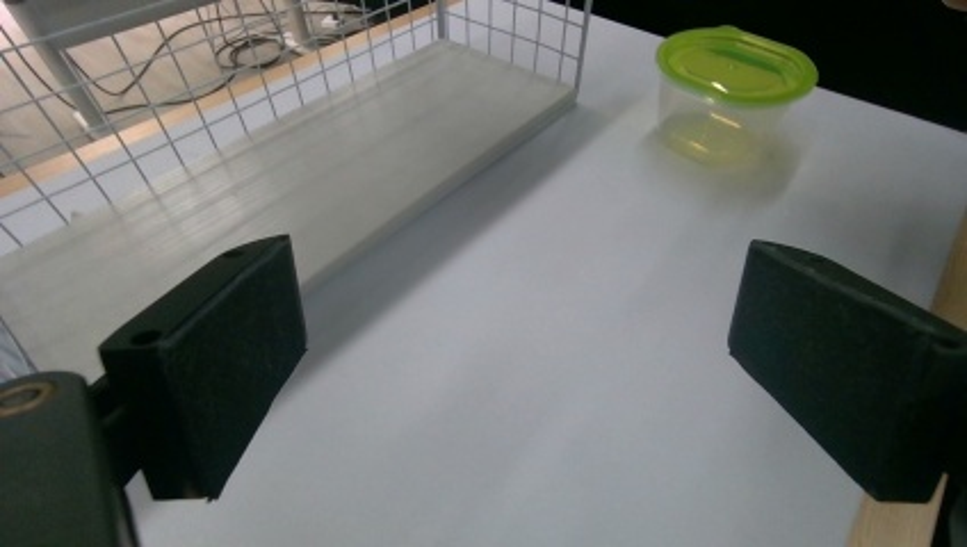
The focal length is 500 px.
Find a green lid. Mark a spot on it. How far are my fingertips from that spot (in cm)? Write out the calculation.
Where the fingertips would meet: at (527, 282), depth ≈ 11.2 cm
Green lid: at (737, 67), depth ≈ 34.8 cm
Ahead = object depth − fingertip depth = 34.8 − 11.2 = 23.6 cm
Right of the fingertips ≈ 17.0 cm
Down from the fingertips ≈ -14.9 cm
Distance = √(ahead² + right² + down²) = √(23.6² + 17.0² + (-14.9)²) = 32.7 cm
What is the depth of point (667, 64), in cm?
34.1
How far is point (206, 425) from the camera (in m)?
0.068
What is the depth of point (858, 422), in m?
0.071
